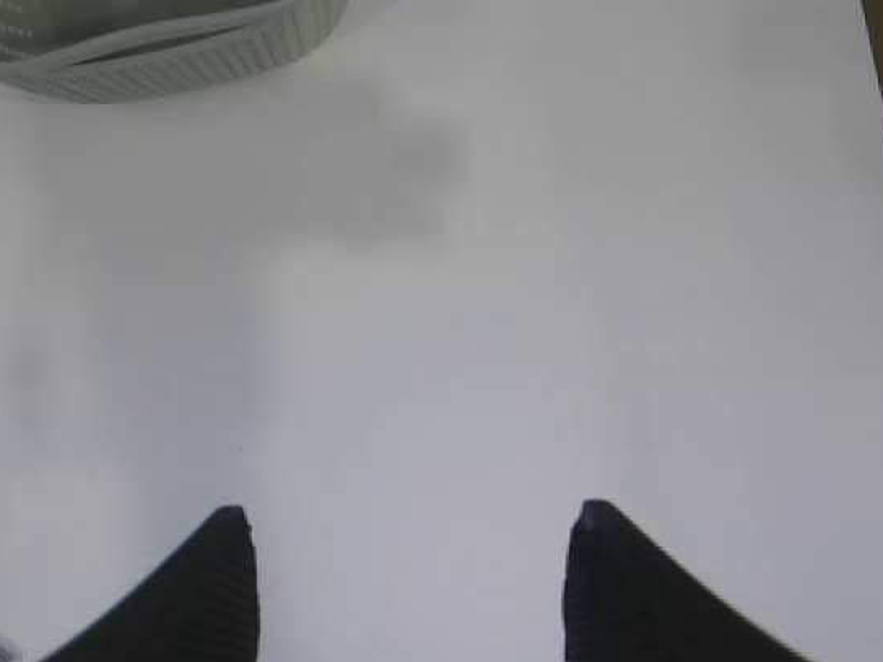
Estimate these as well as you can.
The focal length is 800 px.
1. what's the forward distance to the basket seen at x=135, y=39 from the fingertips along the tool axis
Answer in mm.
Looks like 153 millimeters.
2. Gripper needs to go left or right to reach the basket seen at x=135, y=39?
Left, no doubt.
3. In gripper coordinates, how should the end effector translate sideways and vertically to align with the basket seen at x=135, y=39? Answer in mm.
Go 75 millimeters to the left and 61 millimeters up.
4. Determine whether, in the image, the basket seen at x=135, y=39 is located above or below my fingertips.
In the image, the basket seen at x=135, y=39 is above the fingertips.
